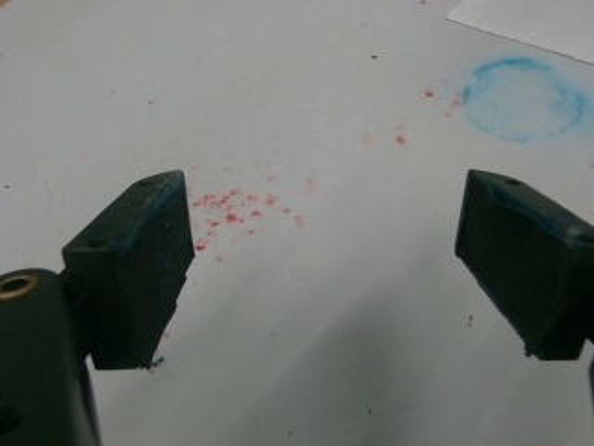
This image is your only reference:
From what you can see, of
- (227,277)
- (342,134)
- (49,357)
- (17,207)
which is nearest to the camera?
(49,357)

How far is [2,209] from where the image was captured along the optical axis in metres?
0.199

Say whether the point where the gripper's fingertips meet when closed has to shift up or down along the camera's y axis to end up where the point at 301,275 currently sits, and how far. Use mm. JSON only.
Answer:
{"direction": "down", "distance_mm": 23}

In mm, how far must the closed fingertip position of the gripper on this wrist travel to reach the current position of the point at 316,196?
54

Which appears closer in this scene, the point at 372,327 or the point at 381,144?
the point at 372,327

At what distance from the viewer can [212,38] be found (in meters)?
0.239

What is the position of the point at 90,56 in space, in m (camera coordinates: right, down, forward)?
(-0.132, -0.106, 0.259)

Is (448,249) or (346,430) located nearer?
(346,430)

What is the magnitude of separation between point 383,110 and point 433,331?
0.326ft

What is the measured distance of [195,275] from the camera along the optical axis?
0.154 m

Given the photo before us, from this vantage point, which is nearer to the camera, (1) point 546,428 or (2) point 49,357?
(2) point 49,357

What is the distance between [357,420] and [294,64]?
169 mm

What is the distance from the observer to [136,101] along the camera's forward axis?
0.222m

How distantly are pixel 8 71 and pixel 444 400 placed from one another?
32.2 centimetres

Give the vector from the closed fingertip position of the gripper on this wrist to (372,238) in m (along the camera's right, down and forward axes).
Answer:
(0.021, 0.010, 0.038)

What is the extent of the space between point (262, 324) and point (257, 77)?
132 mm

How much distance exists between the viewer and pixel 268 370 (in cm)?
12.9

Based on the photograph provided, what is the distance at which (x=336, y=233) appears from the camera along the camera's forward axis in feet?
0.494

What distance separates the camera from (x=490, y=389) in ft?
0.369

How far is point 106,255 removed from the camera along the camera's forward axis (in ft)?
0.233

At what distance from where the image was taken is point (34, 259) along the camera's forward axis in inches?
6.95

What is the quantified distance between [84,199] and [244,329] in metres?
0.107

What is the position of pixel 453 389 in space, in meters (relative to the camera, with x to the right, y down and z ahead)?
(0.045, 0.048, 0.115)

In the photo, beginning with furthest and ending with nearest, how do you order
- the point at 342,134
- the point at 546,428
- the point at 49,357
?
the point at 342,134
the point at 546,428
the point at 49,357

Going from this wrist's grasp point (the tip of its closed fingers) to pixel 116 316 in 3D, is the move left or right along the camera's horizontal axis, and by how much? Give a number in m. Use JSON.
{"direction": "left", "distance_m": 0.040}

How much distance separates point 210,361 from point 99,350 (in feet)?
0.203

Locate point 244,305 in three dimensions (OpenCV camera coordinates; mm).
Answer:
(-19, 29, 143)
